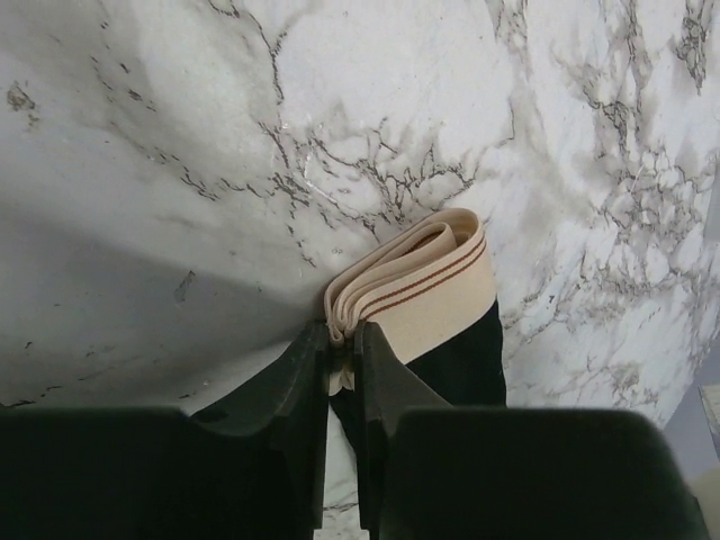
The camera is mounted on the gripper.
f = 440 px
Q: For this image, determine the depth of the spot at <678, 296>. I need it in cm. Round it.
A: Approx. 44 centimetres.
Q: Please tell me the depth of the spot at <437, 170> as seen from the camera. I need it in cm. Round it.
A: Approx. 16 centimetres.
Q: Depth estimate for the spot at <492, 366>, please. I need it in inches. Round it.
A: Approx. 9 inches.
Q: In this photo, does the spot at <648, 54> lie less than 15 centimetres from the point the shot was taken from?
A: No.
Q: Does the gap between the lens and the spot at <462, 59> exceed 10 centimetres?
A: Yes.
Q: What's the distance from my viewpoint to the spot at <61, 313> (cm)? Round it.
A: Approx. 10 centimetres.
